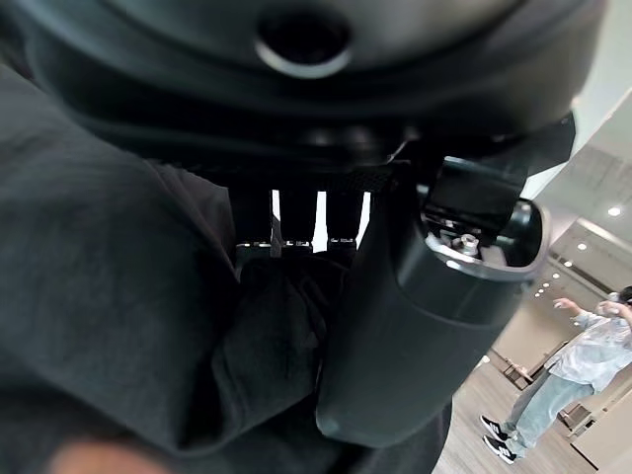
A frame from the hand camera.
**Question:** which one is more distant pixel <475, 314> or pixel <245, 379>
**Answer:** Pixel <245, 379>

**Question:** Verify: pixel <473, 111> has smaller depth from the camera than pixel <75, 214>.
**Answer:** Yes

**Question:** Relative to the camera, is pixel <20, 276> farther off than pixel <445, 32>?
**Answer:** Yes

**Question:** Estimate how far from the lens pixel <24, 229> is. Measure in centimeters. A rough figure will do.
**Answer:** ~8cm

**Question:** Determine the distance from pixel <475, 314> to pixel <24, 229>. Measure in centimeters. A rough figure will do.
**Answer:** ~12cm

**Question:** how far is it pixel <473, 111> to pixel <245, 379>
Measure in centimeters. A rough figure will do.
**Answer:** ~8cm

